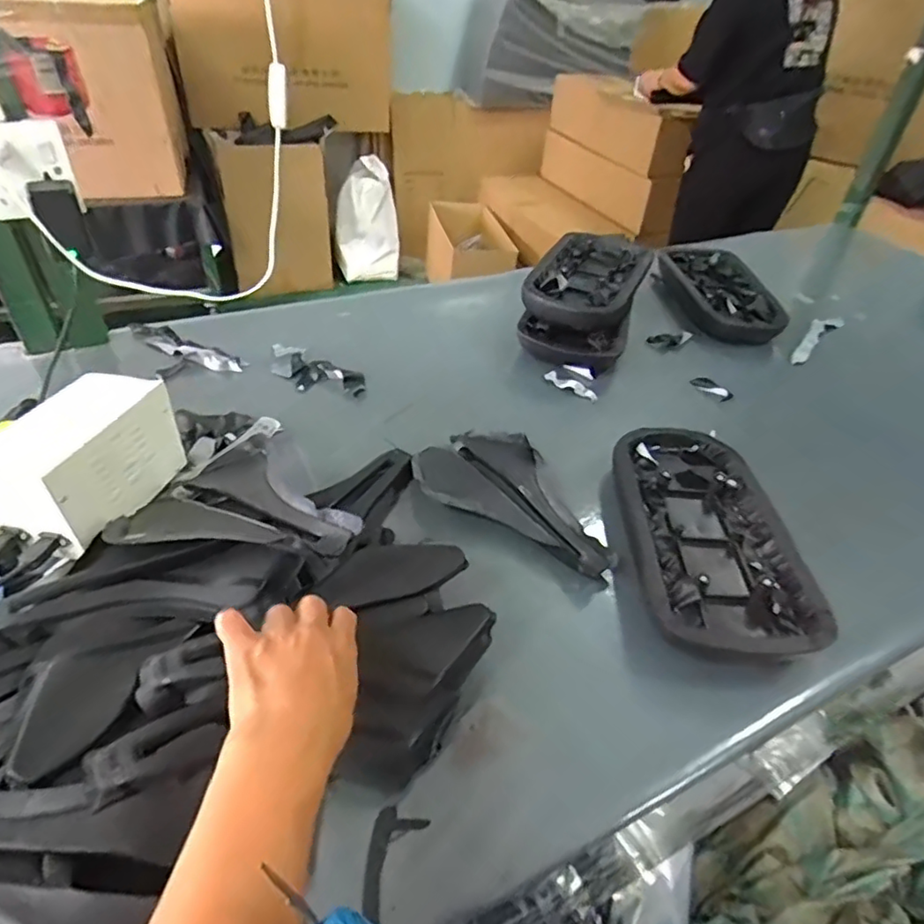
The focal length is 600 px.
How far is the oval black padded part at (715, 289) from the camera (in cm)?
99.5
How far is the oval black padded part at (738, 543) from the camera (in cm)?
57.5
